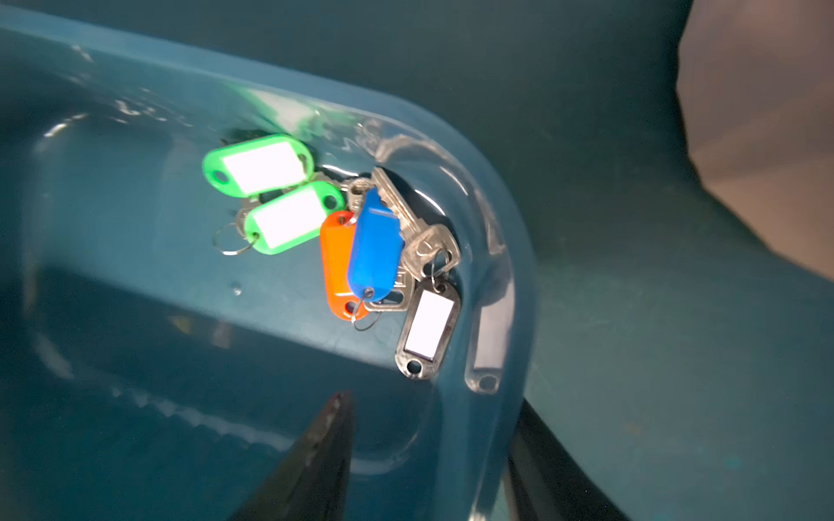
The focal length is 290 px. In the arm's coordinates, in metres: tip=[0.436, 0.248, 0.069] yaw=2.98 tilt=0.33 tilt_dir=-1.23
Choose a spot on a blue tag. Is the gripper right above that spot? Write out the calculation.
Blue tag: pixel (378, 241)
Spot straight below the gripper: (441, 349)
Error right in the picture: about -0.028 m
Error up in the picture: about 0.048 m
Picture right, in the arm's axes = (cos(yaw), sin(yaw)) = (cos(2.98), sin(2.98)) = (-0.987, 0.161)
Picture up, in the arm's axes = (-sin(yaw), cos(yaw)) = (-0.161, -0.987)
Move = error right * picture right + error up * picture up = -0.028 * (-0.987, 0.161) + 0.048 * (-0.161, -0.987) = (0.020, -0.052) m
Target = tip + move = (0.436, 0.248) + (0.020, -0.052) = (0.456, 0.196) m
Distance to move = sqrt(0.020^2 + (-0.052)^2) = 0.056 m
Lined up (within 0.02 m)? 0.056 >= 0.02, so no
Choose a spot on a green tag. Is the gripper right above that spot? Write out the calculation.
Green tag: pixel (253, 167)
Spot straight below the gripper: (441, 349)
Error right in the picture: about -0.080 m
Error up in the picture: about 0.077 m
Picture right, in the arm's axes = (cos(yaw), sin(yaw)) = (cos(2.98), sin(2.98)) = (-0.987, 0.161)
Picture up, in the arm's axes = (-sin(yaw), cos(yaw)) = (-0.161, -0.987)
Move = error right * picture right + error up * picture up = -0.080 * (-0.987, 0.161) + 0.077 * (-0.161, -0.987) = (0.067, -0.089) m
Target = tip + move = (0.436, 0.248) + (0.067, -0.089) = (0.503, 0.159) m
Distance to move = sqrt(0.067^2 + (-0.089)^2) = 0.111 m
Lined up (within 0.02 m)? 0.111 >= 0.02, so no
